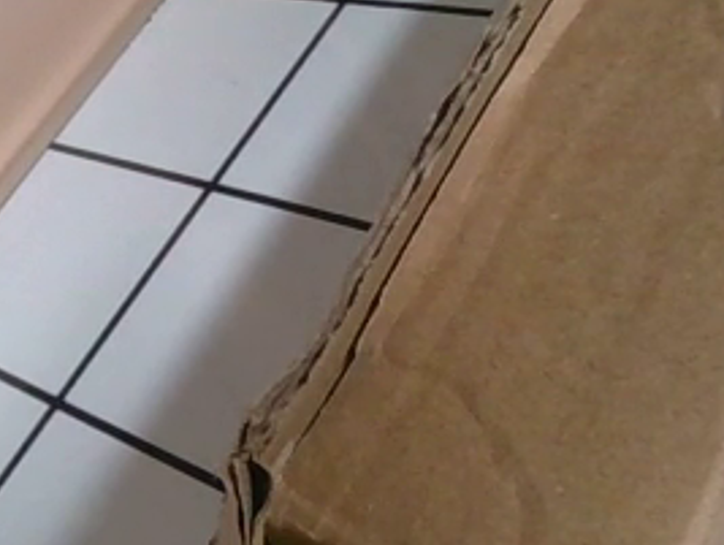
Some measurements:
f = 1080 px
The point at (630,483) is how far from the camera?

10.6 centimetres

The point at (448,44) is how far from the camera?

40.2 centimetres

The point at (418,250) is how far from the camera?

12.5 centimetres

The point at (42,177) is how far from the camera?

44.5 centimetres

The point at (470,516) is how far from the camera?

10.5 centimetres

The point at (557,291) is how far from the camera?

11.9 centimetres

